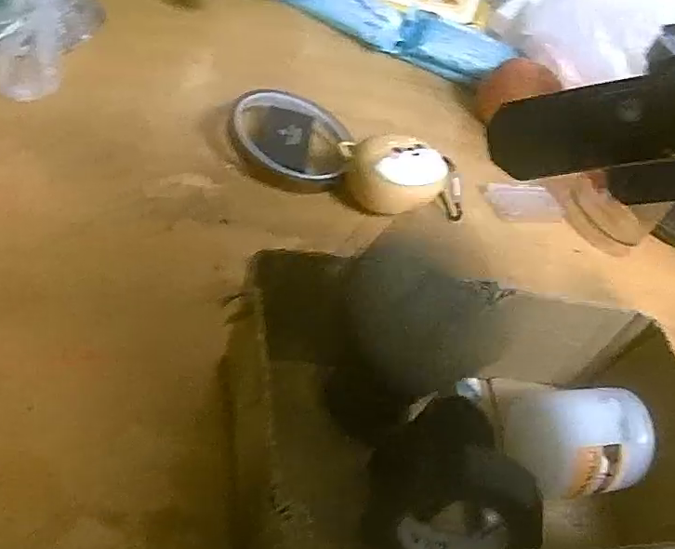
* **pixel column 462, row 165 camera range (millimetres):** 545
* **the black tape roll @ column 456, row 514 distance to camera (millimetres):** 249
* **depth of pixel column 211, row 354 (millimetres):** 328
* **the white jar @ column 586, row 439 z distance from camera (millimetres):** 306
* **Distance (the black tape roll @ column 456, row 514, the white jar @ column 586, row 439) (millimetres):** 93
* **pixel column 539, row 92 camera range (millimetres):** 570
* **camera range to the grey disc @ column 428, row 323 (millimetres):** 295
